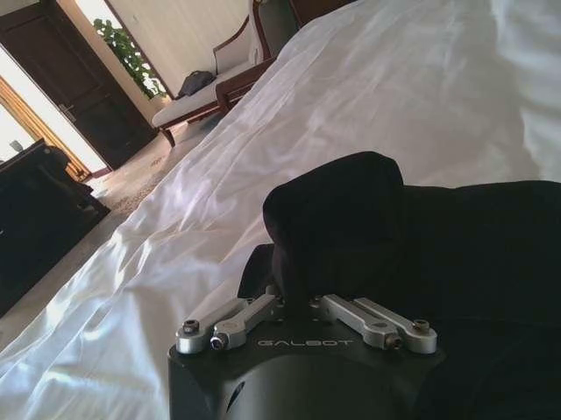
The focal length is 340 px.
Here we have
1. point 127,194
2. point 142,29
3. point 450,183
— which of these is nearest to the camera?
point 450,183

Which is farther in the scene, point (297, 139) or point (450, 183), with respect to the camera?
point (297, 139)

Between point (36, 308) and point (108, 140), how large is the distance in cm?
278.9

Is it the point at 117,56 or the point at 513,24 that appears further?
the point at 117,56

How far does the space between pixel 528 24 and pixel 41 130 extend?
202.06 inches

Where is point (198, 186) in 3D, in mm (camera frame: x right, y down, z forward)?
(-135, -45, 592)

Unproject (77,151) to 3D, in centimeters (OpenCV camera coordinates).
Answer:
(-263.9, -81.4, 450.7)

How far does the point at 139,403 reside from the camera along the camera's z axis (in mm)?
287

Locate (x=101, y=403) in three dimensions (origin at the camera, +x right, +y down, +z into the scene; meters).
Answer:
(-0.160, 0.174, 0.309)

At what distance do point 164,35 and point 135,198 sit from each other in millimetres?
2005

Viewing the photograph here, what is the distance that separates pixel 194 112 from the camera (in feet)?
11.362

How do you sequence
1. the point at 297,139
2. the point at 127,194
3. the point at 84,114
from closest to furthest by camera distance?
the point at 297,139 → the point at 127,194 → the point at 84,114

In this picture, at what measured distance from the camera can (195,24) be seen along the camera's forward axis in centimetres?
361.5

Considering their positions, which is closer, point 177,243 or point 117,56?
point 177,243

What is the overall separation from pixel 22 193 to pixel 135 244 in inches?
111.88

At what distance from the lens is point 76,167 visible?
458.2 cm

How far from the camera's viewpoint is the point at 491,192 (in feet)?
0.789

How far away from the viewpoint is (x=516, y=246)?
0.704 ft

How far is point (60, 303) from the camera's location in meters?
0.522

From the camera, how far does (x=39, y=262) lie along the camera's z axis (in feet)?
8.934

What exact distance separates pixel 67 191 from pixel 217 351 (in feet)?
11.556

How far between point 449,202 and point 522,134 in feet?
0.501

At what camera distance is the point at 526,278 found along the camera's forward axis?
20.2 centimetres
